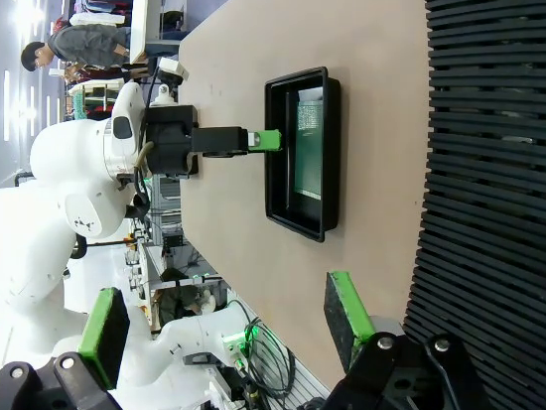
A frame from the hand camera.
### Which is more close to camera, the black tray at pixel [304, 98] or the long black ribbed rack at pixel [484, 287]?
the long black ribbed rack

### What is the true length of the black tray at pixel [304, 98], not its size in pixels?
0.19 m

